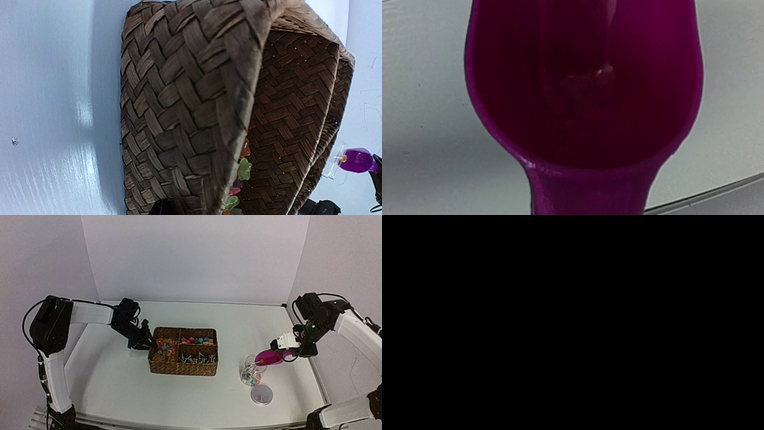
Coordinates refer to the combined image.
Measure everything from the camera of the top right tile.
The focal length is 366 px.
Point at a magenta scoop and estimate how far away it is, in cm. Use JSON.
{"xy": [583, 33], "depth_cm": 11.3}
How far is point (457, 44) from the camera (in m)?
0.225
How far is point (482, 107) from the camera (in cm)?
7.2
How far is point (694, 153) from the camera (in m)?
0.349
